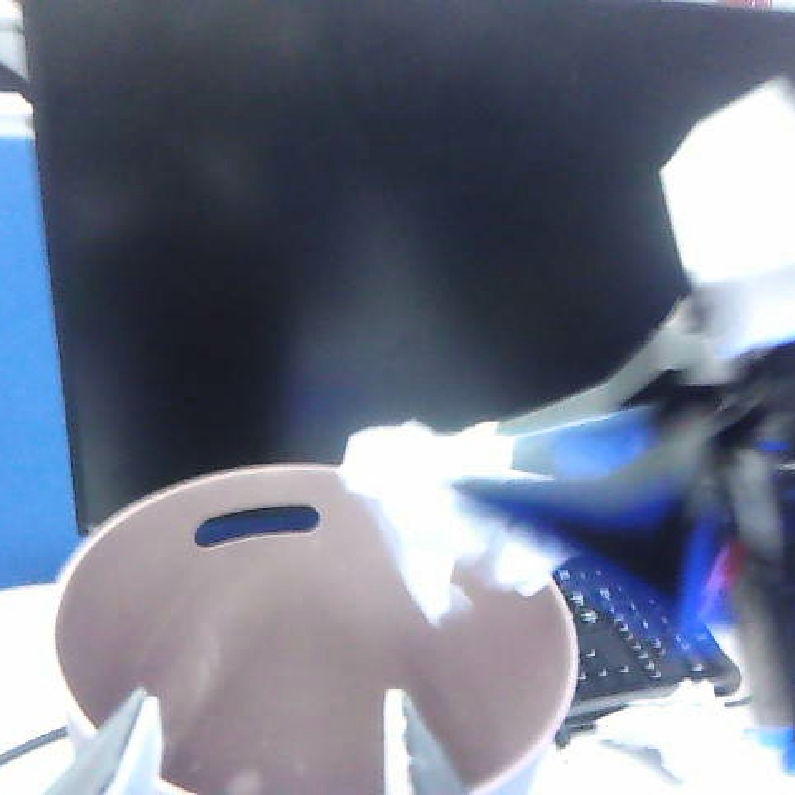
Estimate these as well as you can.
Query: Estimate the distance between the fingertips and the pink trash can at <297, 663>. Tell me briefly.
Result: Distance is 32.7 centimetres.
